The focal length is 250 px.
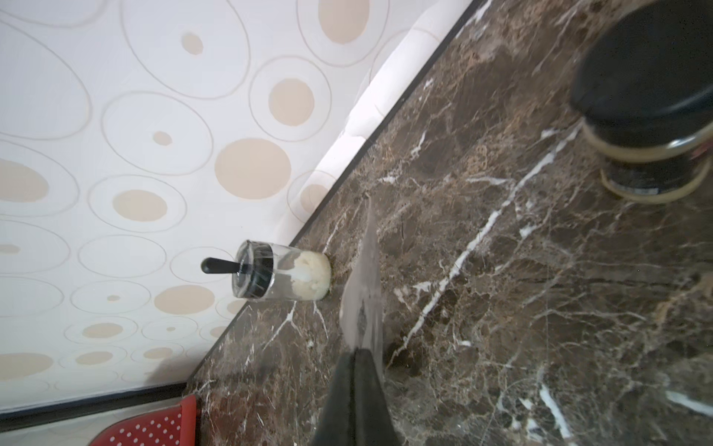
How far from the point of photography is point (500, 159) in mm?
210

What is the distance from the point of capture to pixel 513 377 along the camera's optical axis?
174mm

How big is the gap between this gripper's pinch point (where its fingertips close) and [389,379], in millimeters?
179

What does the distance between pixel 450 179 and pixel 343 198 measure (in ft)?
0.525

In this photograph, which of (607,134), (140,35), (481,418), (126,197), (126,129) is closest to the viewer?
(607,134)

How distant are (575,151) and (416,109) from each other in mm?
162

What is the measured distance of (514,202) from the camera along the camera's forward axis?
0.642 ft

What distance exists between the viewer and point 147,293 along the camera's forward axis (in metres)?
0.467

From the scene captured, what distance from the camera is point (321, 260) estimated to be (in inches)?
13.22

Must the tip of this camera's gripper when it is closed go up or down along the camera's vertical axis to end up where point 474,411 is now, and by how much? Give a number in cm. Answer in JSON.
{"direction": "down", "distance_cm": 8.3}

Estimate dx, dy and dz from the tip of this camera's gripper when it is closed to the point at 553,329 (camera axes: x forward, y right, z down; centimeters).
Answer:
(6.9, 13.0, 1.6)

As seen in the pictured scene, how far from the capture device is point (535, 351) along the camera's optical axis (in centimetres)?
16.8

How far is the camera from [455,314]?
21.1cm

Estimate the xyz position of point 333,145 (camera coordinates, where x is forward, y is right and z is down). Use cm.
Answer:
(38.6, -3.4, -11.0)

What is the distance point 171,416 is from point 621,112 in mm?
801

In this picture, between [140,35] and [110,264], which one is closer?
[140,35]

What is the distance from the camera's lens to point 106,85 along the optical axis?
0.798ft

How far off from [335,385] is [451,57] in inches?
12.09

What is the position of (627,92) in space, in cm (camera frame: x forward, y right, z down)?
(8.3, 9.1, -4.0)

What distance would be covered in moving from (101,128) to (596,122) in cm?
40.5

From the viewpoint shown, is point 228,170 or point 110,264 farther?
point 110,264

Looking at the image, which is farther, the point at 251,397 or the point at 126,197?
the point at 251,397

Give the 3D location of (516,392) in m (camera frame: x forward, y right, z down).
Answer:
(0.171, 0.111, 0.110)

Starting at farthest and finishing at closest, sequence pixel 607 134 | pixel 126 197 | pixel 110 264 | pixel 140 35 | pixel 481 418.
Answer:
pixel 110 264 → pixel 126 197 → pixel 140 35 → pixel 481 418 → pixel 607 134

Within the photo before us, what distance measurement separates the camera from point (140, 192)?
0.331 metres

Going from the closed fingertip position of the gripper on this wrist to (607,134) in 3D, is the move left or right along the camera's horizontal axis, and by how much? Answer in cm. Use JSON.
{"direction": "right", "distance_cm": 9.9}

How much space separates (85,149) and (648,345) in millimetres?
497
